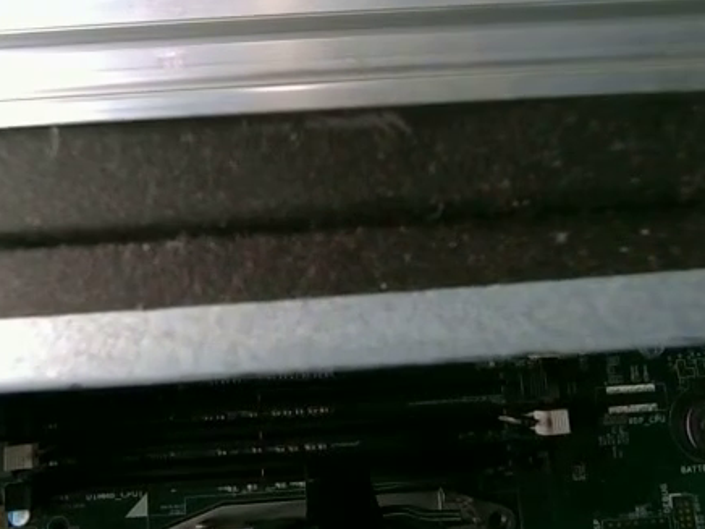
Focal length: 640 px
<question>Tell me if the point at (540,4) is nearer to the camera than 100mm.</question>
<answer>Nope.</answer>
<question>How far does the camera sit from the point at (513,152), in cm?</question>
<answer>4.6cm.</answer>
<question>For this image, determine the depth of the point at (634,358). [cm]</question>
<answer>20.2cm.</answer>
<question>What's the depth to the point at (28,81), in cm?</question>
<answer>20.9cm.</answer>
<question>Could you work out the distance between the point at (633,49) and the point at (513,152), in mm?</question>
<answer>218mm.</answer>
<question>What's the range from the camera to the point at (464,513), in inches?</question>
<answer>7.4in.</answer>
